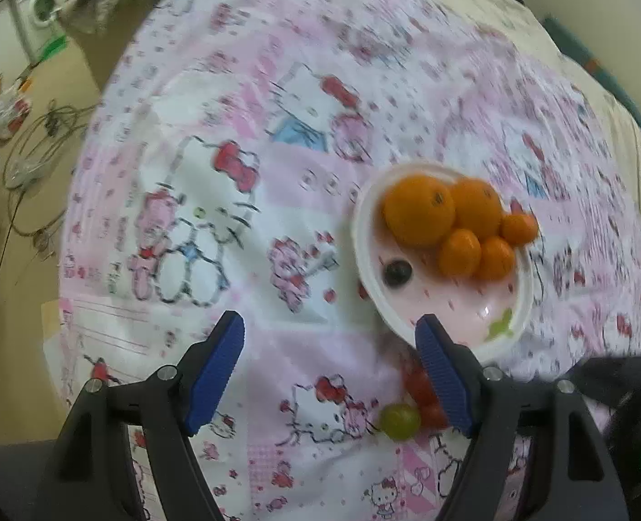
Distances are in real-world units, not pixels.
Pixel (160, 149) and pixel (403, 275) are 23 cm apart.
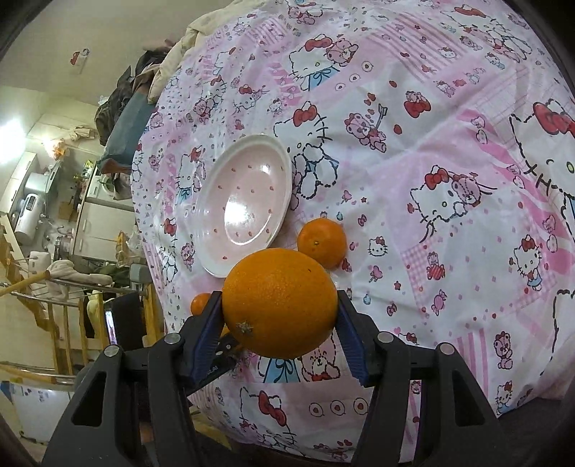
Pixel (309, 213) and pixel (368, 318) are 15 cm apart.
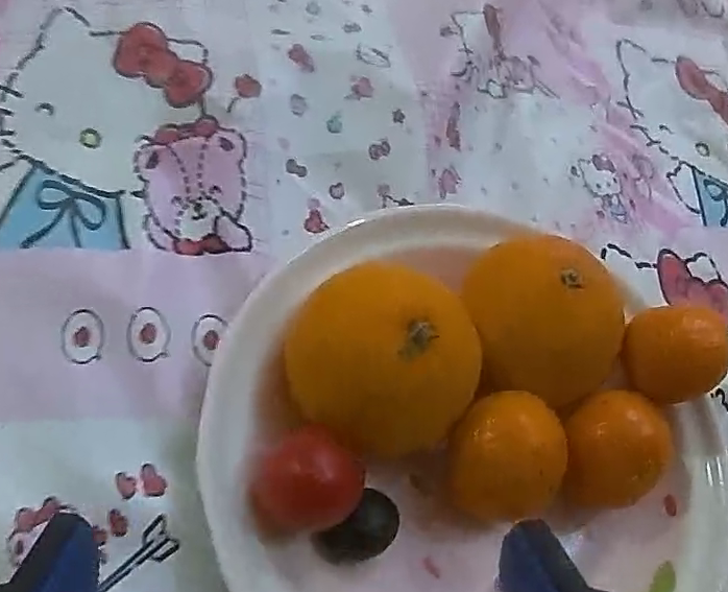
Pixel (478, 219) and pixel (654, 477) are 12 cm apart.
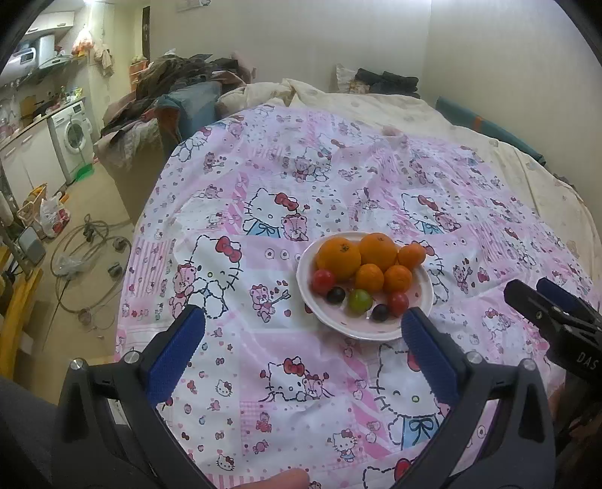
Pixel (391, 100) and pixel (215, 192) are 126 cm apart.
